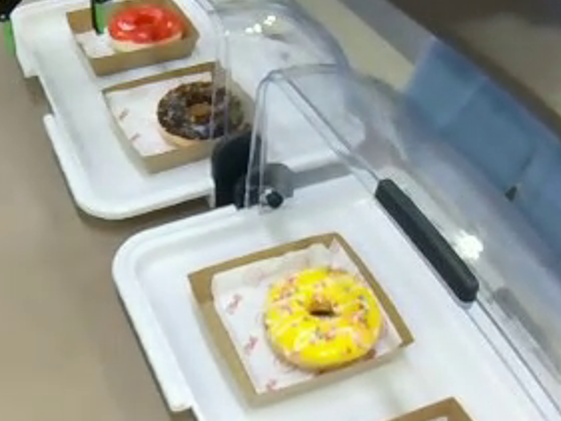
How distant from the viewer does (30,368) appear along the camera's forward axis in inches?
21.38

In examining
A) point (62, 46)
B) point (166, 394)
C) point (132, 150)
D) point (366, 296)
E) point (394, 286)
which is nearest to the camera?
point (166, 394)

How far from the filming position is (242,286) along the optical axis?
23.92 inches

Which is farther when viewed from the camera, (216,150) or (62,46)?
(62,46)

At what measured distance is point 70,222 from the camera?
66.4cm

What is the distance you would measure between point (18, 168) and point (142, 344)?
0.286 meters

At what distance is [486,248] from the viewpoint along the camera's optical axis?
0.398 meters

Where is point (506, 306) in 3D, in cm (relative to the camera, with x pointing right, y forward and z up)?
(11.9, 36.5, -4.8)

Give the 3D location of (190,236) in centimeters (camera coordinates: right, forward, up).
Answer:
(-7.8, 62.7, -2.2)

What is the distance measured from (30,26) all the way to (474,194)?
2.291ft

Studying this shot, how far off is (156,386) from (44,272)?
0.525 ft

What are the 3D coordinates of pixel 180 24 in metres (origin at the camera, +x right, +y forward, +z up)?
(-0.119, 0.880, 0.234)

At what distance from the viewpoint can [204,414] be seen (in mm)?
517

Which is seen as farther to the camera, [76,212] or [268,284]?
[76,212]

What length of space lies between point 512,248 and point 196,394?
0.260m

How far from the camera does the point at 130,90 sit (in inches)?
32.20

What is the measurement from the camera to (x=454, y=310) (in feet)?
2.016

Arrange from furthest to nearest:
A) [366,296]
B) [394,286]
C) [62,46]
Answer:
[62,46], [394,286], [366,296]

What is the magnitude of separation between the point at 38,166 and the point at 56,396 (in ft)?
0.932

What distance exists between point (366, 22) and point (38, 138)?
222.0 cm

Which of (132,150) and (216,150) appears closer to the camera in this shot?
(216,150)

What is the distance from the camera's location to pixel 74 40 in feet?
2.955

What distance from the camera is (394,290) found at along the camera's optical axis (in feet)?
2.052
